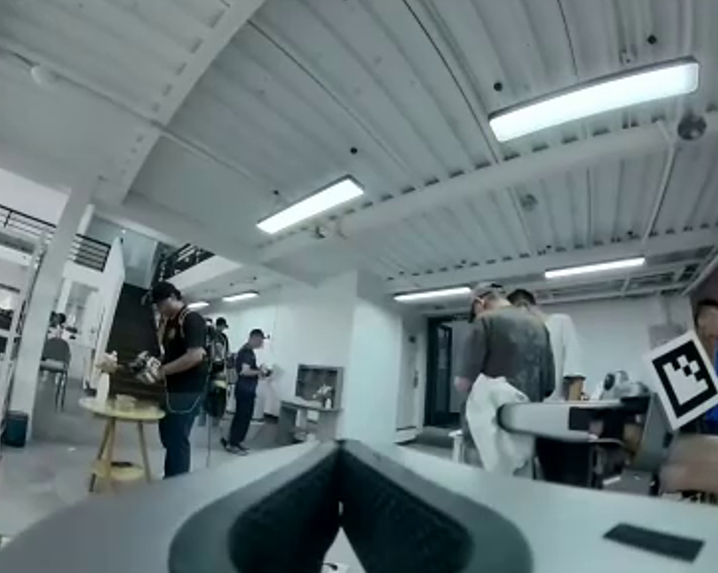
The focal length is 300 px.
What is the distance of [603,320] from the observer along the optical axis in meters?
3.94

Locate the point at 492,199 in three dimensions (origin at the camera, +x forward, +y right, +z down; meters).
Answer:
(2.787, 1.322, -0.860)

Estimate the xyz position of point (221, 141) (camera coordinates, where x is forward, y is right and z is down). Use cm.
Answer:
(222.7, -114.0, -123.0)

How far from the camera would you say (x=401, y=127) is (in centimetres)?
207.1

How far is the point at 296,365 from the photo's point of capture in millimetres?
4563

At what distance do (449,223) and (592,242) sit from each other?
195.4cm

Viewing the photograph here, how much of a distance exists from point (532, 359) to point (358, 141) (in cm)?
193.9

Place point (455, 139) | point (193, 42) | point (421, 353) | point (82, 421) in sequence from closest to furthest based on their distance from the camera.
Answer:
1. point (193, 42)
2. point (455, 139)
3. point (82, 421)
4. point (421, 353)

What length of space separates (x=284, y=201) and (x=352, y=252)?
4.533ft

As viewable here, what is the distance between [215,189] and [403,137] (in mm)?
1982

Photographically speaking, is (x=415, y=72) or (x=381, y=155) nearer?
(x=415, y=72)

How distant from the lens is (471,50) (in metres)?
1.44

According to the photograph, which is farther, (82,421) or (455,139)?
(82,421)

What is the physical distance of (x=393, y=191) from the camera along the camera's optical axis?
280.6cm

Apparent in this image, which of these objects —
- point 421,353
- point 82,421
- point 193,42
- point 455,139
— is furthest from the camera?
point 421,353

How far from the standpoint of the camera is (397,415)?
485.6 centimetres

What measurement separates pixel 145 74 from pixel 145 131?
0.49m

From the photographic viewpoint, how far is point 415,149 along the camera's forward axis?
2.27 meters

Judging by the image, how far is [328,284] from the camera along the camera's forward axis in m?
4.79

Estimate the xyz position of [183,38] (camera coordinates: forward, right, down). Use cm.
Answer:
(132.8, -102.5, -151.3)

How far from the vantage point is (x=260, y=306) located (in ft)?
17.70

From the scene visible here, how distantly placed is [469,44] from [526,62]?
377 mm

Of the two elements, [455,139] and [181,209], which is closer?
[455,139]
